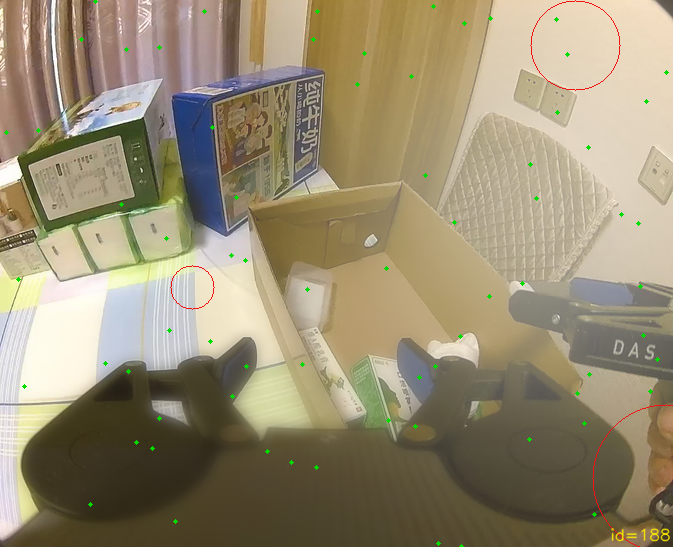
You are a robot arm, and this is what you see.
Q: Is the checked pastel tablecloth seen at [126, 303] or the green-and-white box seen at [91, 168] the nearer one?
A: the green-and-white box
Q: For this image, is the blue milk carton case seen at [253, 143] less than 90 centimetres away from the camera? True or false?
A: true
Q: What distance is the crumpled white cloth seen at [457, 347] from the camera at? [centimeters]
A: 31.2 centimetres
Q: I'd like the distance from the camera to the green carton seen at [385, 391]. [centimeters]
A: 27.9 centimetres
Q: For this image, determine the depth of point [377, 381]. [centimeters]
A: 28.4 centimetres
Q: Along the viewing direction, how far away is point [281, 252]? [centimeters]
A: 39.9 centimetres
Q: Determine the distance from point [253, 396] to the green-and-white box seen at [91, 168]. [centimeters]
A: 34.9 centimetres
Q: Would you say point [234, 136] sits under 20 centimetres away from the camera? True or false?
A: false
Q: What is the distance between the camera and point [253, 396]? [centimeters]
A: 31.7 centimetres
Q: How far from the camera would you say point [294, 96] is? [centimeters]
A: 47.3 centimetres
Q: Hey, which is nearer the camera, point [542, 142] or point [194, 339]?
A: point [194, 339]
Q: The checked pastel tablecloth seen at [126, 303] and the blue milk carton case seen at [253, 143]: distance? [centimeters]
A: 30.2 centimetres
